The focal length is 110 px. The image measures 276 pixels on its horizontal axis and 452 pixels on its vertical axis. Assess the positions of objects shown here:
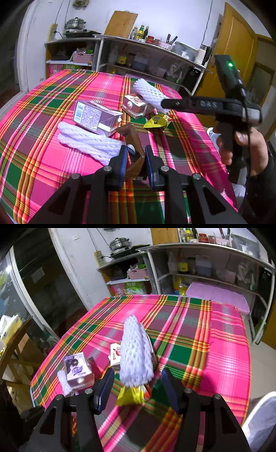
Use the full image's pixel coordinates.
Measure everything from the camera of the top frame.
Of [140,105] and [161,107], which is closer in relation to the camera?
[161,107]

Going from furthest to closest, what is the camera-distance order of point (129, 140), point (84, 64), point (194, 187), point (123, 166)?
1. point (84, 64)
2. point (129, 140)
3. point (123, 166)
4. point (194, 187)

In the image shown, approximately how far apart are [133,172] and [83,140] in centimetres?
8.0

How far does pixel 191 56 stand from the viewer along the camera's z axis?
909 mm

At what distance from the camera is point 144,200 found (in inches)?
4.32

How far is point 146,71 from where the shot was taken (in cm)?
115.7

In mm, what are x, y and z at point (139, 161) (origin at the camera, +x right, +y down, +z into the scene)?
(3, 43, 106)

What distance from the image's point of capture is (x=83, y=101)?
5.84 inches

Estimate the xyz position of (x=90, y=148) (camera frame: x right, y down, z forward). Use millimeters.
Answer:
(-63, 39, 132)

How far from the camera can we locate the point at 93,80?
0.352 m

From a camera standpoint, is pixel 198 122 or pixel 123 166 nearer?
pixel 123 166

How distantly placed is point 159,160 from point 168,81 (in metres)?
1.260

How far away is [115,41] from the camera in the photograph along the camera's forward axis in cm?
94.1

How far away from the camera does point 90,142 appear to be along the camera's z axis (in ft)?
0.433

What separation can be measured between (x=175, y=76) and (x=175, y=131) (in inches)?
44.42

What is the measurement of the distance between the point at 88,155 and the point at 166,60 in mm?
1405

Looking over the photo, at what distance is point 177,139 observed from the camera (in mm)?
224
